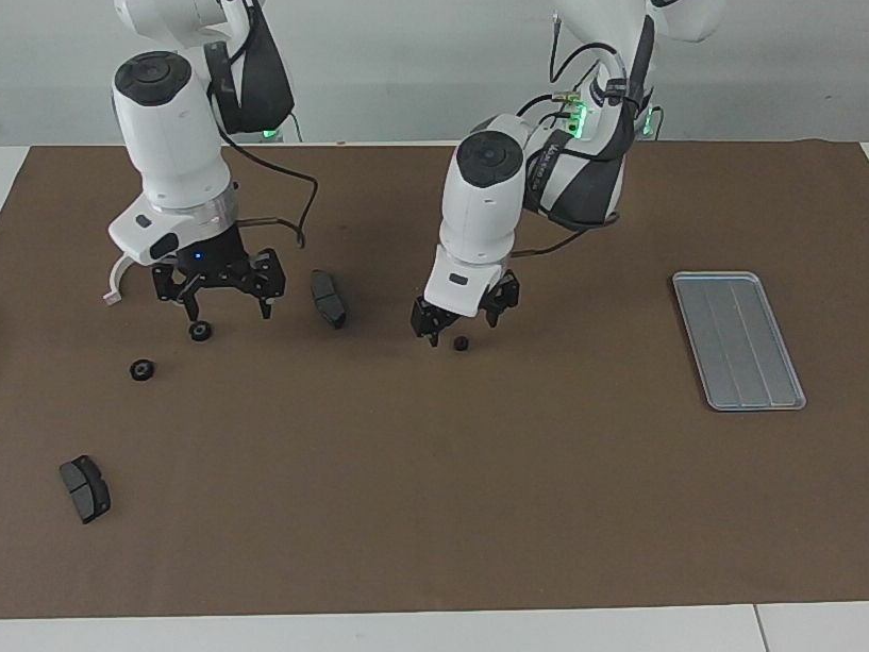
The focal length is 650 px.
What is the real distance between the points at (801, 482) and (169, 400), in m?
0.88
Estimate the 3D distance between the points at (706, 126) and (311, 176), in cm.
145.8
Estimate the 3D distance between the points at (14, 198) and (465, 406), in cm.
87.1
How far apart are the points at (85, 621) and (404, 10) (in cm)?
148.1
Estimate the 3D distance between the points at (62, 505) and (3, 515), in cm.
7.1
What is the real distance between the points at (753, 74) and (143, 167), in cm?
186.0
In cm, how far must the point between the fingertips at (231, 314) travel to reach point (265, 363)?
15.2
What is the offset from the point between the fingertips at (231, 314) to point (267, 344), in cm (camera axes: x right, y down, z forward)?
1.0, 5.5, 15.0
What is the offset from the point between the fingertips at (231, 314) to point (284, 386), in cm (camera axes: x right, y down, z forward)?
4.5, 11.2, 10.5
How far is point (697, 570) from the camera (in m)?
0.81
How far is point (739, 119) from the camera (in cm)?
207.1
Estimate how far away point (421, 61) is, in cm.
185.3
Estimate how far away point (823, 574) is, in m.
0.81
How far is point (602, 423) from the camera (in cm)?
92.2
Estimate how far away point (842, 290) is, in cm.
106.6
